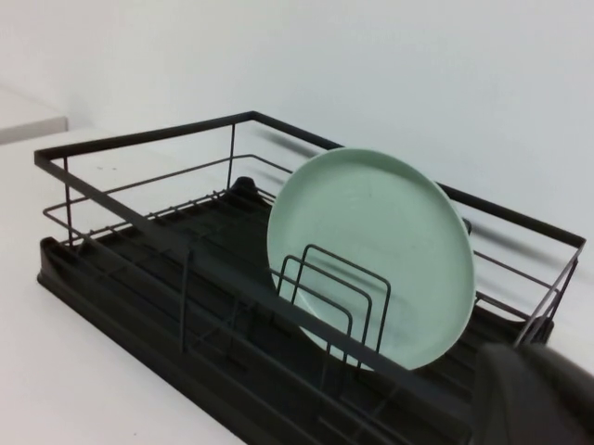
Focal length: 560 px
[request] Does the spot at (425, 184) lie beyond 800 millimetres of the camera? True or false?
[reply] false
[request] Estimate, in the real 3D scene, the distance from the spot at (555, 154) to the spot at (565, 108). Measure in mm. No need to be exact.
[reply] 45 millimetres
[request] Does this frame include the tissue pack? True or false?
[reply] false
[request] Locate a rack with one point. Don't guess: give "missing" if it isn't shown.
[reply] (140, 251)
